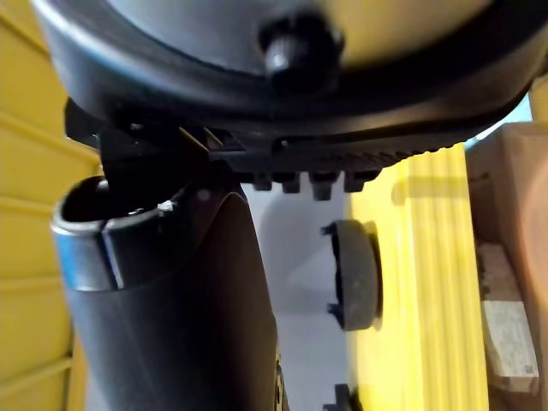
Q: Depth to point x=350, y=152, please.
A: Approximately 3.2 in
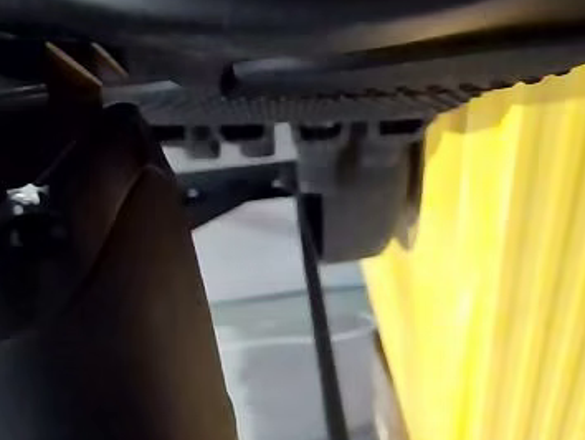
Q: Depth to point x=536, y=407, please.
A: Approximately 7.2 in
